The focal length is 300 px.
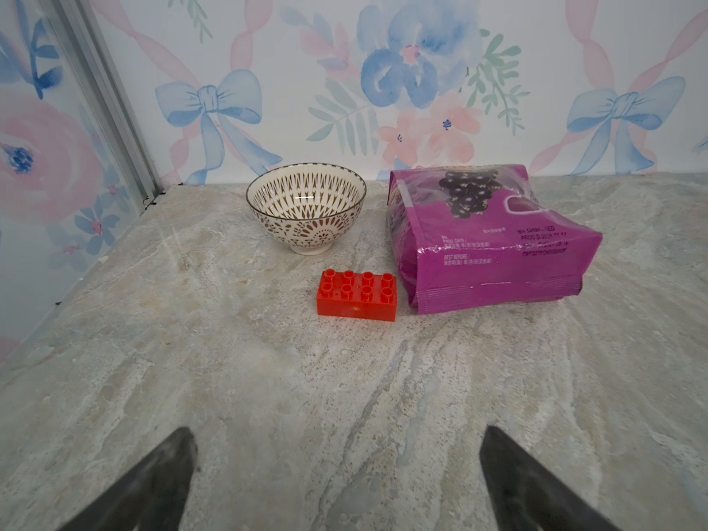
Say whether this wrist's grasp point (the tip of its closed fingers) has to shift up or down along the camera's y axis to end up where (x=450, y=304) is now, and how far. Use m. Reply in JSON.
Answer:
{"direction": "up", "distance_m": 0.024}

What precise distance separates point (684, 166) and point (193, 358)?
2.345 ft

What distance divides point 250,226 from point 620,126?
0.537 m

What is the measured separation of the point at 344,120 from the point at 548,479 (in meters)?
0.434

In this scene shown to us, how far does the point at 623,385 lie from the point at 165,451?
10.44 inches

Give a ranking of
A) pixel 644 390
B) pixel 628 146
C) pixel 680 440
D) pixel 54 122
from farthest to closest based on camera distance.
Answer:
pixel 628 146 → pixel 54 122 → pixel 644 390 → pixel 680 440

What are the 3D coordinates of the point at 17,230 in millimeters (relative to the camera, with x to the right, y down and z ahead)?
(-336, -33, 280)

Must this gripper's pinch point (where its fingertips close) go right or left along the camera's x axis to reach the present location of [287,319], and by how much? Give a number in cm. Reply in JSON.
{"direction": "left", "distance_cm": 5.1}

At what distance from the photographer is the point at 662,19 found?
15.04 inches

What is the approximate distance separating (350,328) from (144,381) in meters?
0.153

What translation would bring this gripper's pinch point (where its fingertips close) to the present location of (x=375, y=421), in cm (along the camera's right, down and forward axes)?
(1.8, 4.0, 9.1)

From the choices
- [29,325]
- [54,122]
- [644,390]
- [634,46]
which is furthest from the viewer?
[634,46]

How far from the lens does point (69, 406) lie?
190 mm

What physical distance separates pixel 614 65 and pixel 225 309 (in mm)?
553

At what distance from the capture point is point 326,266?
292 mm

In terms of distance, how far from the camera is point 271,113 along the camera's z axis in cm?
41.8

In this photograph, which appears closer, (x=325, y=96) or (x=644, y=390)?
(x=644, y=390)

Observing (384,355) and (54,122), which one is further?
(54,122)

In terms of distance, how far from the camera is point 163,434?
17.8cm

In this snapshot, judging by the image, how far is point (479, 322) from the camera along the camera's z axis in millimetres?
243

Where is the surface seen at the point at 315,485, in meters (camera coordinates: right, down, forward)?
(-0.021, 0.113, 0.160)

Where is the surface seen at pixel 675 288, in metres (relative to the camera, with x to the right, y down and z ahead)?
(0.281, 0.019, 0.275)

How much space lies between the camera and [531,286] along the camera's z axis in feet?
0.766

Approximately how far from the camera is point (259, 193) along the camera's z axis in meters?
0.299

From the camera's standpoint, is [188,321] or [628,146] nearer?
[188,321]

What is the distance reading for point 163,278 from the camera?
0.283m

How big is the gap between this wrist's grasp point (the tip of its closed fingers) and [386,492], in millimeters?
92
